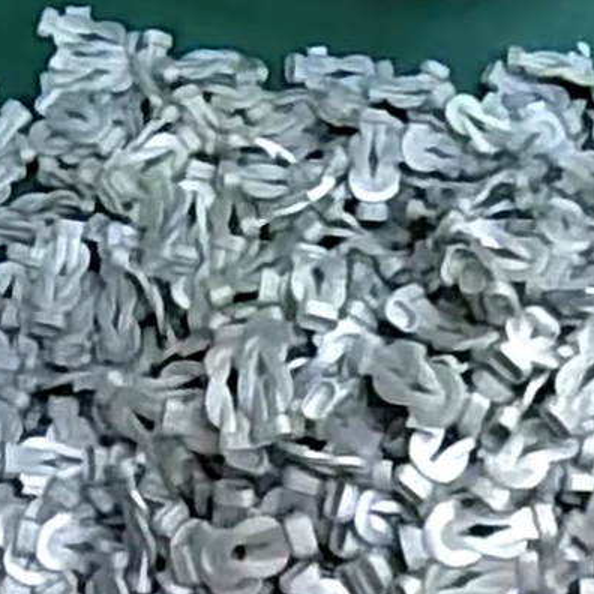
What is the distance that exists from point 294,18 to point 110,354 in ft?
0.44

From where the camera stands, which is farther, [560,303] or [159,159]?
[159,159]

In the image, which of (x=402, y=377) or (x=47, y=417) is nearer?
(x=402, y=377)

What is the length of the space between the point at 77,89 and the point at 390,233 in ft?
0.35

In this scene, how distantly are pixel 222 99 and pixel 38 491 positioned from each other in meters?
0.13

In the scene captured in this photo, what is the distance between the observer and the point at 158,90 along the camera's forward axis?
0.36 meters

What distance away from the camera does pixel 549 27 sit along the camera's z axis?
40.0 centimetres

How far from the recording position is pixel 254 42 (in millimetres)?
382

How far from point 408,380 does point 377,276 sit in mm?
35

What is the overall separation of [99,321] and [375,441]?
8.8cm

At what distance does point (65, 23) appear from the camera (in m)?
0.37

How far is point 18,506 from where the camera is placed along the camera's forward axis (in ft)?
1.04

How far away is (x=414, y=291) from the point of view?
30.0 centimetres

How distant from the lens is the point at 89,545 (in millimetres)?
311

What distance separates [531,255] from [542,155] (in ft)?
0.18

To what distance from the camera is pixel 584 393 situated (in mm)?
283

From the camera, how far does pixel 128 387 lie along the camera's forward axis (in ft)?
1.01

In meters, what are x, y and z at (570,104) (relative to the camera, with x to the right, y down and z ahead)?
(0.085, -0.061, 0.381)

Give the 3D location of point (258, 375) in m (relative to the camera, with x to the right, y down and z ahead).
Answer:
(-0.009, 0.018, 0.281)

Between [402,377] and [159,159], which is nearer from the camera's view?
[402,377]

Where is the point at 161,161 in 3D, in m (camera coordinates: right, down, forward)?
(-0.039, -0.039, 0.340)
